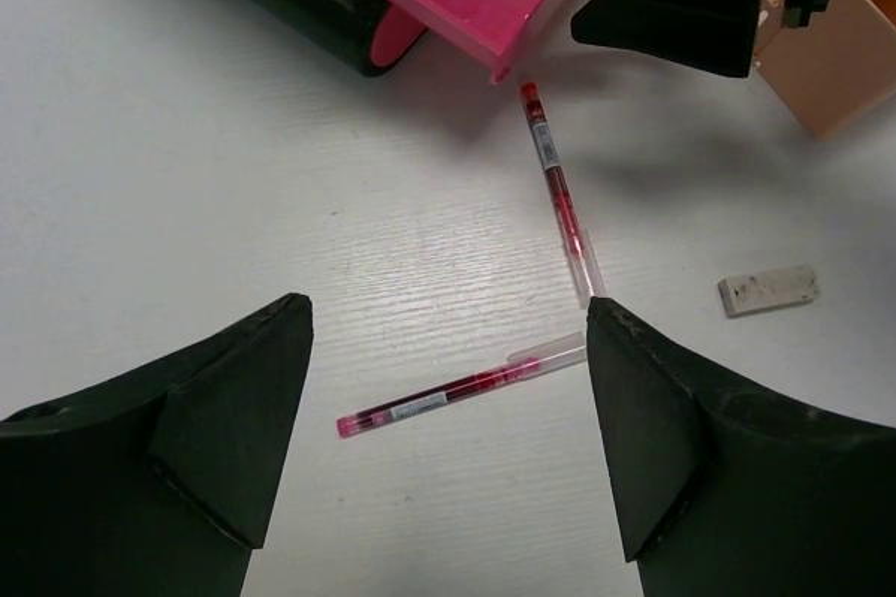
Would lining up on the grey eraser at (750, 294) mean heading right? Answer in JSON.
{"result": true}
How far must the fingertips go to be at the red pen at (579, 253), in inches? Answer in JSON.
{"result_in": 8.1}
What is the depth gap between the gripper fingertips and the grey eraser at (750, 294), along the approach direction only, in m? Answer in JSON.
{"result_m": 0.109}
